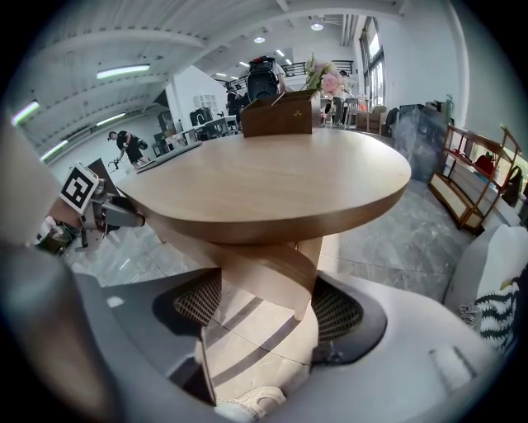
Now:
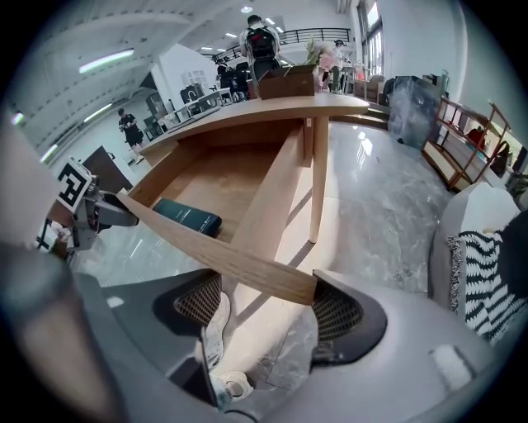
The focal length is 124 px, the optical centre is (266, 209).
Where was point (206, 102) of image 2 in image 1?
[213, 127]
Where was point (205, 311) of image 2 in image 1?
on the gripper
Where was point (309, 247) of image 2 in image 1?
[293, 325]
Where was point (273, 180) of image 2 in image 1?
moved
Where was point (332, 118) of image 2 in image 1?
hidden
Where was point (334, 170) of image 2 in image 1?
hidden
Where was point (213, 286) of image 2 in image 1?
on the gripper
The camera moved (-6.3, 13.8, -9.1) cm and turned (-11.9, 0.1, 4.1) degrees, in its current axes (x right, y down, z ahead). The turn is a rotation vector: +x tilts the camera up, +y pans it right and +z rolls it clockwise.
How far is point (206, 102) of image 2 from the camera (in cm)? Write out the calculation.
In image 1: (213, 127)
Lens distortion: too large to triangulate
Depth ≈ 227.2 cm
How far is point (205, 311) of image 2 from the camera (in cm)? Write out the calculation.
In image 1: it moves with the camera, so can't triangulate
Depth ≈ 7.5 cm
